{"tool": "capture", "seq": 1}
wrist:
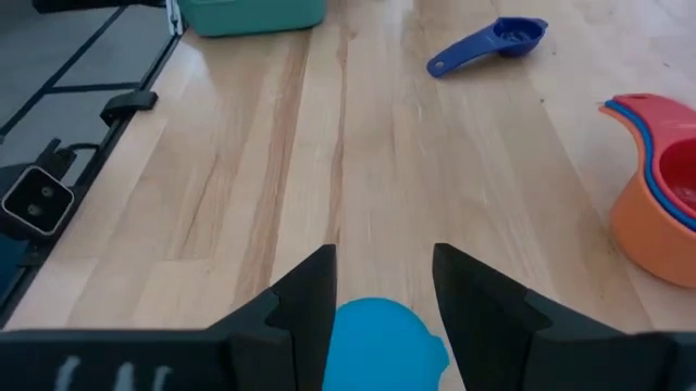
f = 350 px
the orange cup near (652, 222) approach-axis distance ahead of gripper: 8.4 centimeters
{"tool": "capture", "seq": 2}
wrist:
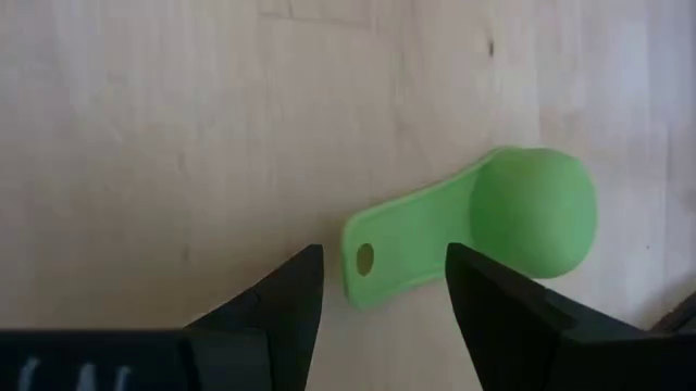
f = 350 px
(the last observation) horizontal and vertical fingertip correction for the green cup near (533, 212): 5.7 centimeters right, 0.6 centimeters up
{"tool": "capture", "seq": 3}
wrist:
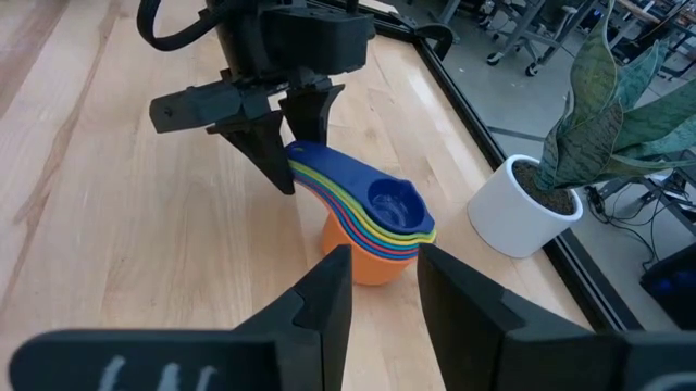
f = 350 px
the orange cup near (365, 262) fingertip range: 14.4 centimeters
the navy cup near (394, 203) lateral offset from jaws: 2.2 centimeters right
